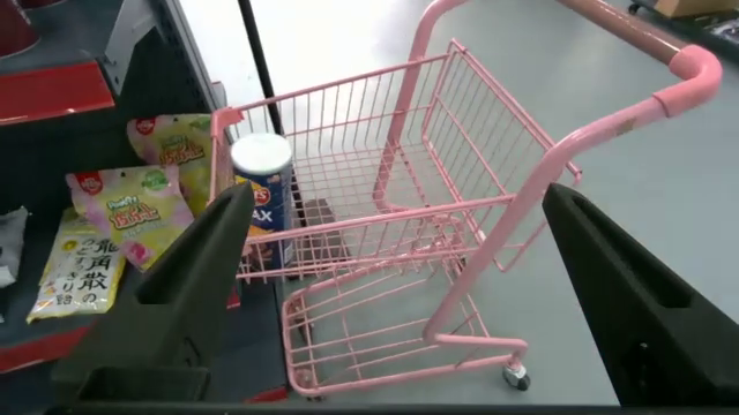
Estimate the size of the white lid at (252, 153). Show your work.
Physical size ≈ 6.6 cm
Opposite edges: (231, 153), (291, 153)
Apparent size = 291 - 231 = 60 px
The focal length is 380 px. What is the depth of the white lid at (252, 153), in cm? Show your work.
Depth = focal length · physical size / apparent size = 380 · 6.6 / 60 = 41.8 cm
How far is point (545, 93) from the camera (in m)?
2.15
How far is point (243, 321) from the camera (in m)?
1.03
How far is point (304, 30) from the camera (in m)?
2.34
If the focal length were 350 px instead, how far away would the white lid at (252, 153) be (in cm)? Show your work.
Depth = focal length · physical size / apparent size = 350 · 6.6 / 60 = 38.5 cm
